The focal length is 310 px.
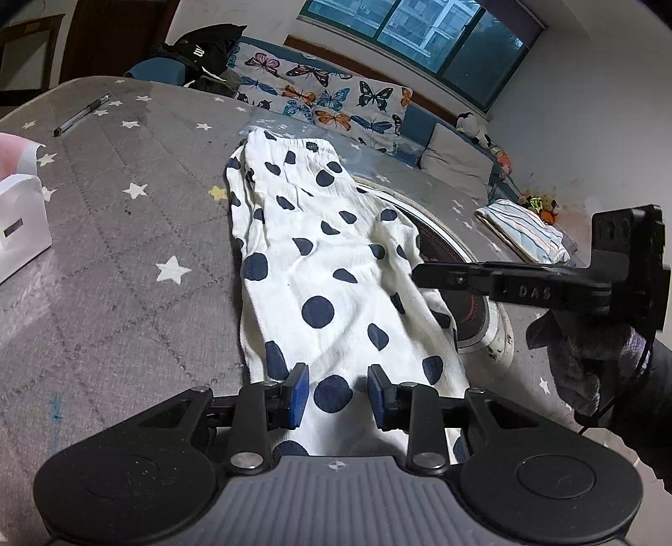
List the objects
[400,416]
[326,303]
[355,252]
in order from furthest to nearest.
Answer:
1. [355,252]
2. [326,303]
3. [400,416]

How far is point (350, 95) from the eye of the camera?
161.3 centimetres

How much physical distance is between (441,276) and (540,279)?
0.075 metres

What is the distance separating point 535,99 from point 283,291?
3.170m

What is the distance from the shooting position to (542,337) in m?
0.200

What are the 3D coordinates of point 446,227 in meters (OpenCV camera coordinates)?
(0.167, -0.103, 0.454)

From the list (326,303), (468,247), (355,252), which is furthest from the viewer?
(468,247)

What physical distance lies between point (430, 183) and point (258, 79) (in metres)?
1.428

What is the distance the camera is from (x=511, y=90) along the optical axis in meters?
2.287

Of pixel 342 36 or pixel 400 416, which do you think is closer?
pixel 400 416

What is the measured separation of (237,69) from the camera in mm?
1358

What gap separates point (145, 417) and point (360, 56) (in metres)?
2.730

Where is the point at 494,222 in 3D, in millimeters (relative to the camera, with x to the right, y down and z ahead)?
(323, -149, 576)

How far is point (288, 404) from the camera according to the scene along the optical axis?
0.103 metres

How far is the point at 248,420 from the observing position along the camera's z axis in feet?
0.257

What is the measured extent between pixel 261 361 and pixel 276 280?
0.057 m

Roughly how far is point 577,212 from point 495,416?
239.5 centimetres

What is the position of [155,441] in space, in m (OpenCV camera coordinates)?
(-0.044, 0.035, 0.060)

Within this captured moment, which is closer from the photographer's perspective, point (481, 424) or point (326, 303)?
point (481, 424)

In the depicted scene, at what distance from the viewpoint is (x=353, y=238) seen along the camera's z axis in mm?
284

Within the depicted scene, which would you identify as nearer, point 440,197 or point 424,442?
point 424,442

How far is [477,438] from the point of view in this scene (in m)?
0.072

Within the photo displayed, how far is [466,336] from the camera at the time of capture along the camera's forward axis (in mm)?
288
